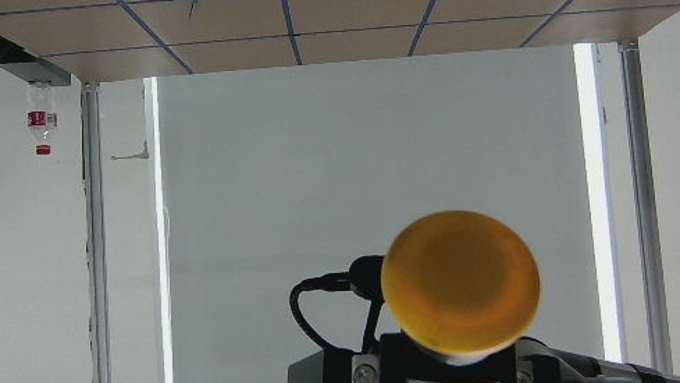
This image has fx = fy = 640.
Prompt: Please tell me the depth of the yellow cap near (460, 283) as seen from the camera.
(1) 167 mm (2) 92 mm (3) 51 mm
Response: 1

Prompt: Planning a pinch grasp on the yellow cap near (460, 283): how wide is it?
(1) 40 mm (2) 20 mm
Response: 1

